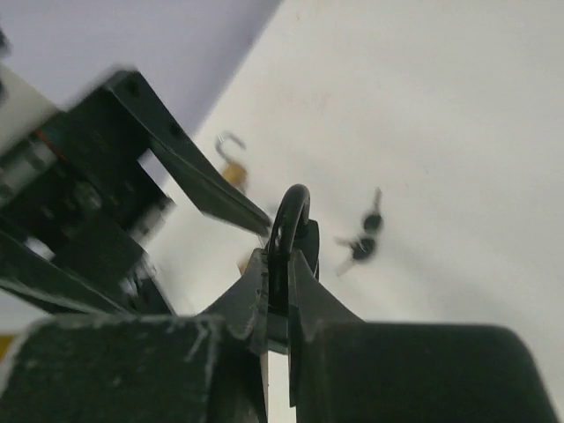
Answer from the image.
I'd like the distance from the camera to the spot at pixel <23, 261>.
15.6 centimetres
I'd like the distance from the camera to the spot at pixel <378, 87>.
53.0 centimetres
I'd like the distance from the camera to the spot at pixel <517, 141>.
39.7 centimetres
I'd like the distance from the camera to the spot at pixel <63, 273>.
16.3 centimetres
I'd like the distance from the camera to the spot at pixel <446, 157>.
43.9 centimetres
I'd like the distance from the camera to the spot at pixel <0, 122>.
16.8 centimetres
